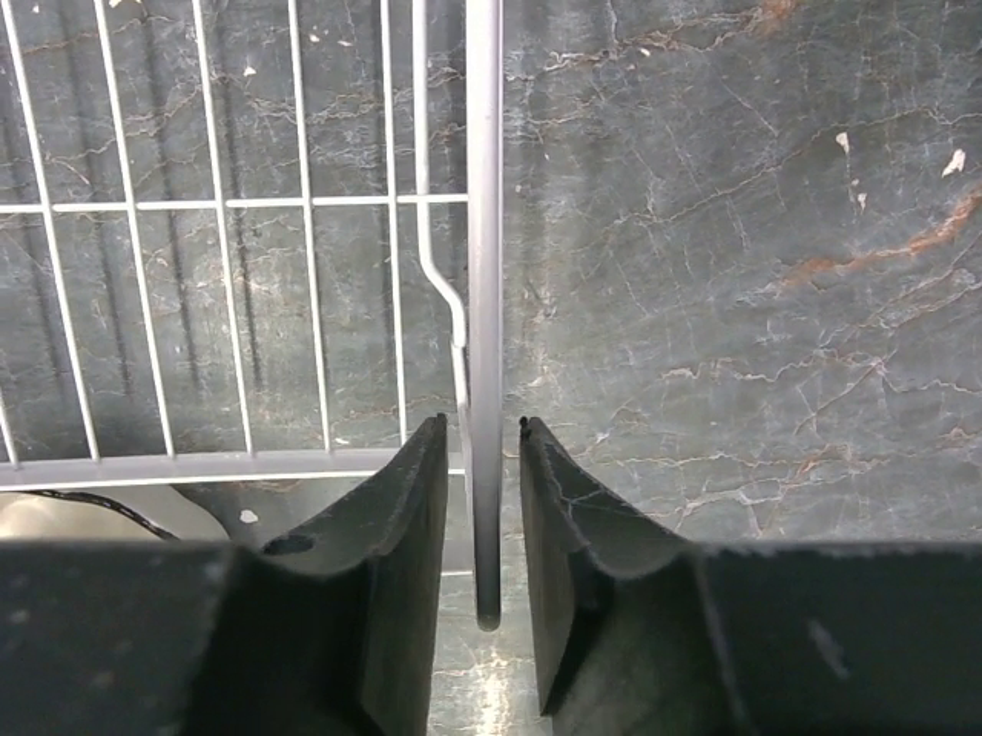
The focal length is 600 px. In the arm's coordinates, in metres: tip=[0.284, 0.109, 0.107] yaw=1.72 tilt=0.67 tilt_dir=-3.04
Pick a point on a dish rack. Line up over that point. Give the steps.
Dish rack: at (178, 471)
Going straight down, the gripper lands at: (476, 357)
Offset right in the image ≈ -0.121 m
Offset up in the image ≈ -0.044 m
Image right, in the arm's axes = (cos(yaw), sin(yaw)) = (cos(1.72), sin(1.72)) = (-0.149, 0.989)
Image up, in the arm's axes = (-sin(yaw), cos(yaw)) = (-0.989, -0.149)
Move = offset right × image right + offset up × image up = -0.121 × (-0.149, 0.989) + (-0.044) × (-0.989, -0.149) = (0.062, -0.113) m
New position = tip + move = (0.284, 0.109) + (0.062, -0.113) = (0.346, -0.004) m
Length of the move = √(0.062² + (-0.113)²) = 0.129 m
Lined up already (within 0.02 m)? 0.129 ≥ 0.02, so no
